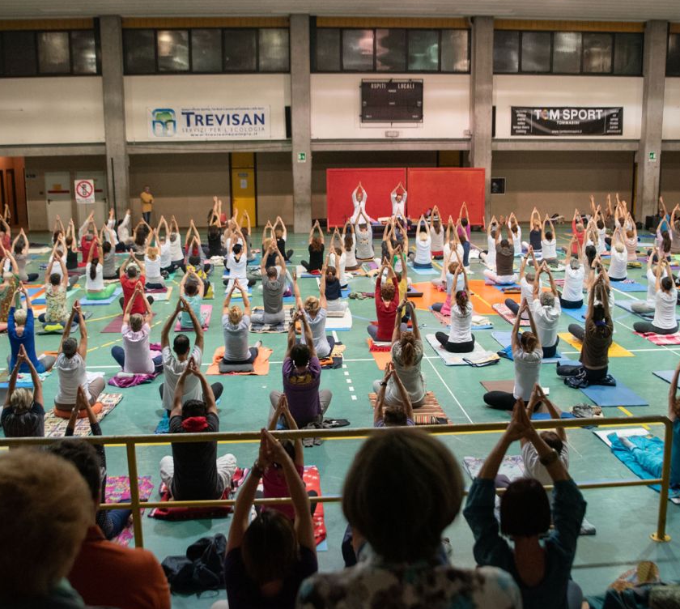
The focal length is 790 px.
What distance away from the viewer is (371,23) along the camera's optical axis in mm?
29515

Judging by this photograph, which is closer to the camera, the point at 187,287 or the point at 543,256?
the point at 187,287

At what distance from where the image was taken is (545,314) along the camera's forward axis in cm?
1300

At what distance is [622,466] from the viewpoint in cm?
891

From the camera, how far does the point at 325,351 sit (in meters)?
13.2

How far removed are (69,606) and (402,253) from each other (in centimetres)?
1506

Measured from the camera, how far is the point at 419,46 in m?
30.0

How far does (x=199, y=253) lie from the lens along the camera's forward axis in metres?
20.8

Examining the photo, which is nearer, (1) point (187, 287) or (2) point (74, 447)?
(2) point (74, 447)

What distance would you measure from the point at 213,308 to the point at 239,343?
471 cm

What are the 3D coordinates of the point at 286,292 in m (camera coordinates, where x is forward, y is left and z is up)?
(18.17, 1.24, 0.27)

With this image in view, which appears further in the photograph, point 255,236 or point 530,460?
point 255,236

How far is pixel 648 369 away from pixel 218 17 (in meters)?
22.3

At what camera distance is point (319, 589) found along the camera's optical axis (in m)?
2.40

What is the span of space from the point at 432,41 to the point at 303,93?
5.41 metres

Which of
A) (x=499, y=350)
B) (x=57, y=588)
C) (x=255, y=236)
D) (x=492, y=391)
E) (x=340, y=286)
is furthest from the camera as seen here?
(x=255, y=236)

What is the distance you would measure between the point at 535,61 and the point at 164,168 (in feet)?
51.0

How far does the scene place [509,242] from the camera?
63.7 ft

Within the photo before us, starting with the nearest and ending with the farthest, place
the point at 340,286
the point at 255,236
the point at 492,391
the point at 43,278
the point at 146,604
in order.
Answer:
the point at 146,604 < the point at 492,391 < the point at 340,286 < the point at 43,278 < the point at 255,236

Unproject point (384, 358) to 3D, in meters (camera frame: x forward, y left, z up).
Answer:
(13.43, -0.77, -0.92)

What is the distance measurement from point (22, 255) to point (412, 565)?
2001 centimetres

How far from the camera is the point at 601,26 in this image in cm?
3054

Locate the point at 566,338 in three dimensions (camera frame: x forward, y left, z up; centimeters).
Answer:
(1457, -421, -62)
